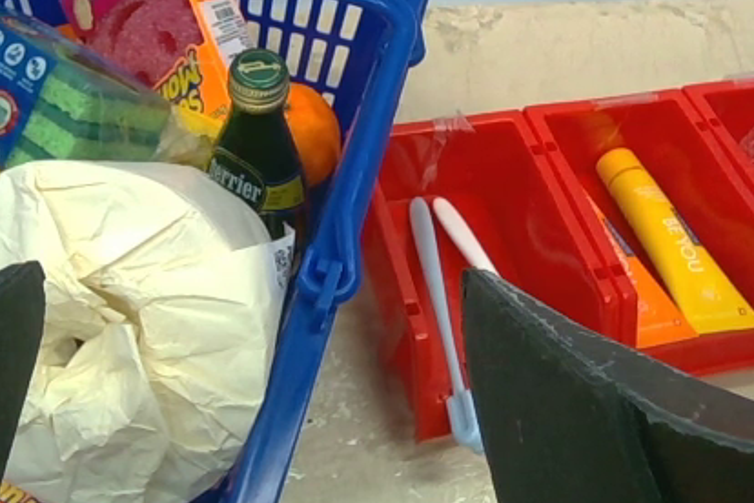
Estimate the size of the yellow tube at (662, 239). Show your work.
Physical size ≈ 14.3 cm
Edge pixels: (601, 159), (731, 328)
Size in pixels = √((731 - 601)² + (328 - 159)²) = 213 px
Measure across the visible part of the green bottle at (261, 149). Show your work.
Physical size ≈ 4.2 cm
Edge pixels: (211, 157), (294, 145)
Size in pixels = √((294 - 211)² + (157 - 145)²) = 84 px
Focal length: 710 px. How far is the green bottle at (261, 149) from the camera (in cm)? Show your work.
Depth = focal length × physical size / size in pixels = 710 × 4.2 / 84 = 35.5 cm
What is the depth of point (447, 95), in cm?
57.3
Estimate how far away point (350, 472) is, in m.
0.396
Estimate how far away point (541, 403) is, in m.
0.102
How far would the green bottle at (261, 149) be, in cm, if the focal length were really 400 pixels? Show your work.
Depth = focal length × physical size / size in pixels = 400 × 4.2 / 84 = 20.0 cm
